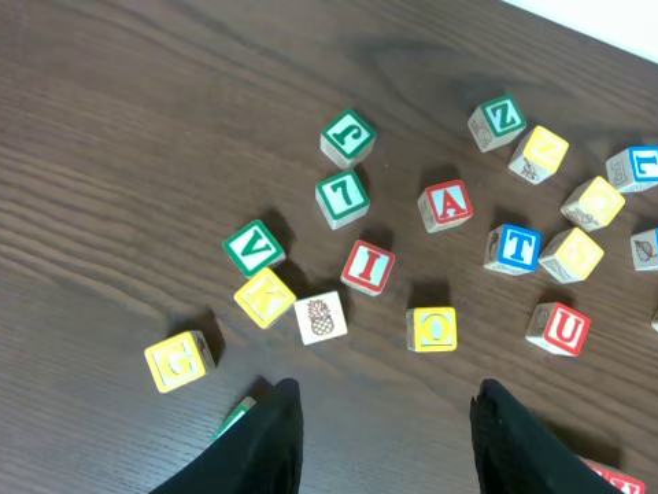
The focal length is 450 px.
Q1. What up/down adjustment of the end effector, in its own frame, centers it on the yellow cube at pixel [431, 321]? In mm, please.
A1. Down by 110 mm.

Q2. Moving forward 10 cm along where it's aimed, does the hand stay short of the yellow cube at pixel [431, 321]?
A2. Yes.

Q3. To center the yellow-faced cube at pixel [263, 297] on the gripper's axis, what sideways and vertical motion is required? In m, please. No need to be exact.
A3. Left by 0.08 m / down by 0.09 m.

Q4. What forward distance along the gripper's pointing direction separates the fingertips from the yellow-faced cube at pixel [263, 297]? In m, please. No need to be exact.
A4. 0.18 m.

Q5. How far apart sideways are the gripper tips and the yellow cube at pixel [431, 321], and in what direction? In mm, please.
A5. Right by 33 mm.

